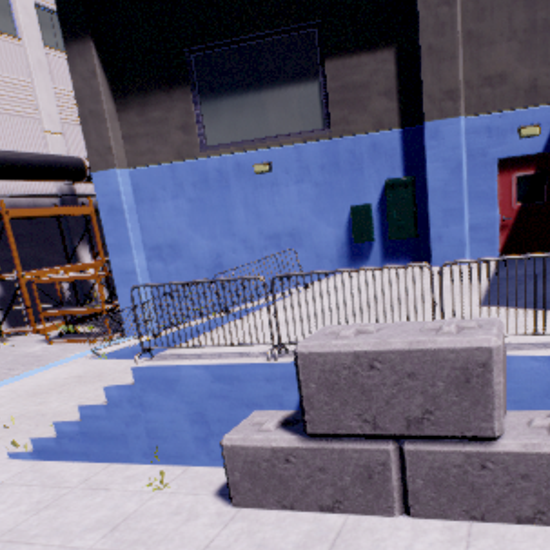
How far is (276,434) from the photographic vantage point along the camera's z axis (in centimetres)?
601

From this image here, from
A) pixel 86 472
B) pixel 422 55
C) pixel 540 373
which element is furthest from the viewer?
pixel 422 55

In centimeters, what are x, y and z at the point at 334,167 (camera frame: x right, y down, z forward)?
(172, -275, 1661)

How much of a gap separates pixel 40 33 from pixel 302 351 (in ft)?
85.1

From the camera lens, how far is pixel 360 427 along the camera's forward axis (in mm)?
5491

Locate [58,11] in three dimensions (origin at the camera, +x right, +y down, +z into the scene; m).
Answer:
(-5.82, -6.98, 18.72)

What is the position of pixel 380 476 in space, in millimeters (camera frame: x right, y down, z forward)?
(1055, 2017, 5470)

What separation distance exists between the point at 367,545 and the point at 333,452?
991 millimetres

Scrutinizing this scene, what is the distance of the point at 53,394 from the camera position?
12.9 meters

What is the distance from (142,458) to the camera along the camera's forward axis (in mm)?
7864

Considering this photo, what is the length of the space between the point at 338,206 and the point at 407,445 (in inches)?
467

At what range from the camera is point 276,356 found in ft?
22.7

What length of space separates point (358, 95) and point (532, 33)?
4330 mm

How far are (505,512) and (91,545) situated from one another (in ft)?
13.8

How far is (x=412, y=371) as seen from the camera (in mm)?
5220

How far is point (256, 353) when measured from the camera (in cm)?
754

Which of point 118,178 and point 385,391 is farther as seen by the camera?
point 118,178

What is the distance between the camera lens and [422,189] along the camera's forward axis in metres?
15.7

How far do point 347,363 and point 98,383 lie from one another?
9.35m

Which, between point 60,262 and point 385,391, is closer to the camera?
point 385,391

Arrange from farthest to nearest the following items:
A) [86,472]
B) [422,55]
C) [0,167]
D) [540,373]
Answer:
[0,167], [422,55], [86,472], [540,373]

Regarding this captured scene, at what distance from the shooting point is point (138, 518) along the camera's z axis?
20.6ft

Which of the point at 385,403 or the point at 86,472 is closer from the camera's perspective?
the point at 385,403
